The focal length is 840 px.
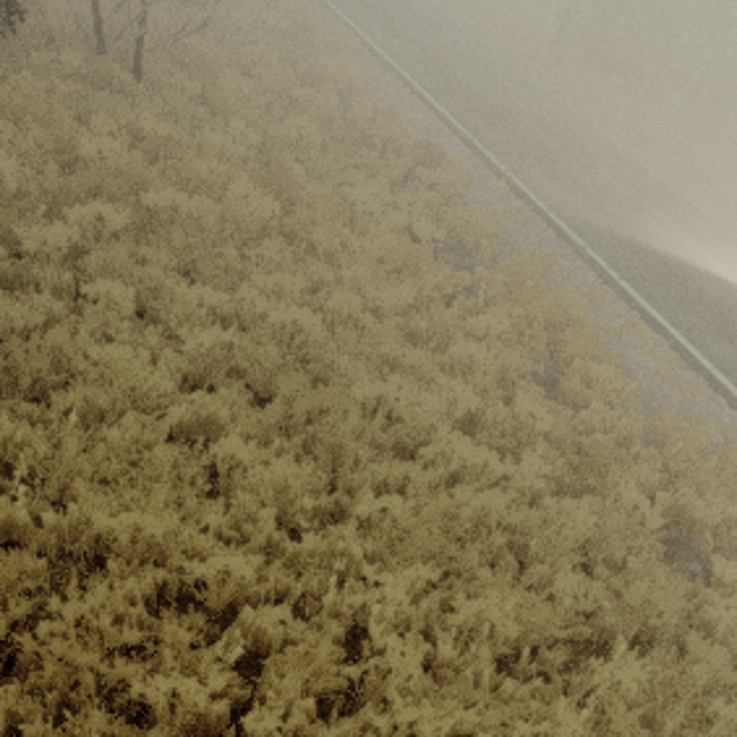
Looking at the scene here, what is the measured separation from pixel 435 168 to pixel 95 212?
791cm

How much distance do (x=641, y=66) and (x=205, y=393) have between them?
33127mm

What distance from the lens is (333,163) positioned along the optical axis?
14.2m

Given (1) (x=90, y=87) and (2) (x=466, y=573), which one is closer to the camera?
(2) (x=466, y=573)

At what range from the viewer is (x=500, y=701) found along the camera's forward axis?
19.1 feet

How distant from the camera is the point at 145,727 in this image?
4782 millimetres

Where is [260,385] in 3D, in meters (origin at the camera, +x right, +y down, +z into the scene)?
(-0.98, 0.23, 8.62)

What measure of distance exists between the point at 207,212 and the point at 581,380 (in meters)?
4.84

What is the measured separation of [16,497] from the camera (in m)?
6.69

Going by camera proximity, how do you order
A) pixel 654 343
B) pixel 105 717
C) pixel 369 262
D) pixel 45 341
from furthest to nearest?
pixel 654 343
pixel 369 262
pixel 45 341
pixel 105 717

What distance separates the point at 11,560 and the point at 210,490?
197cm

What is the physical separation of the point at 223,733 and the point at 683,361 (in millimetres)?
9921

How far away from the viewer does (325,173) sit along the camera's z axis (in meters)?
14.2

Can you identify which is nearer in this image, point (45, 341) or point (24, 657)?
point (24, 657)

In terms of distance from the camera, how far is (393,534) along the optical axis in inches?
267

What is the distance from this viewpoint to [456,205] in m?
14.9

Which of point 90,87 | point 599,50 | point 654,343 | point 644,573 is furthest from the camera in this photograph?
point 599,50

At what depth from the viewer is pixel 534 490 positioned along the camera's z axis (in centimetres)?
826

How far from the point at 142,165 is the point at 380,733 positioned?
796 cm

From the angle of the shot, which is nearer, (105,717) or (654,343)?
(105,717)

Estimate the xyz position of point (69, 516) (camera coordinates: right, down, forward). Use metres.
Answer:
(-2.01, 1.08, 6.25)
